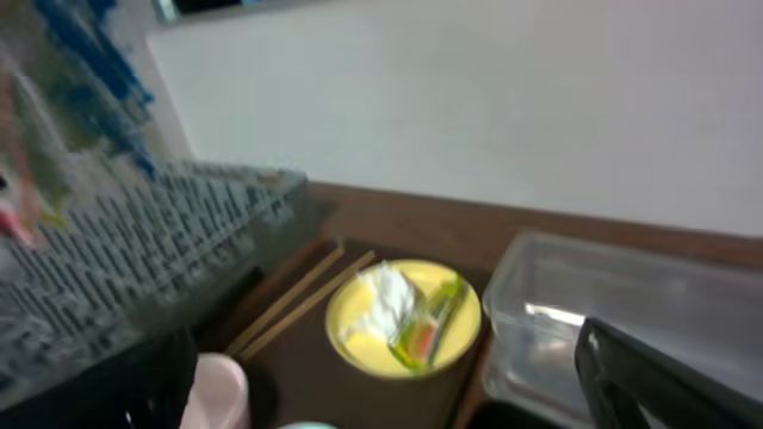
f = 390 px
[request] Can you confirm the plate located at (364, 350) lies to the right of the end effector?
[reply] no
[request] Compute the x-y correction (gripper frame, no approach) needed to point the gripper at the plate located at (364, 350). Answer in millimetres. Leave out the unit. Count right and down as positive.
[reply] -18, 258
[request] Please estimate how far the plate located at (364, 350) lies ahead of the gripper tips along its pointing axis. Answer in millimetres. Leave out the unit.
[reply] 266
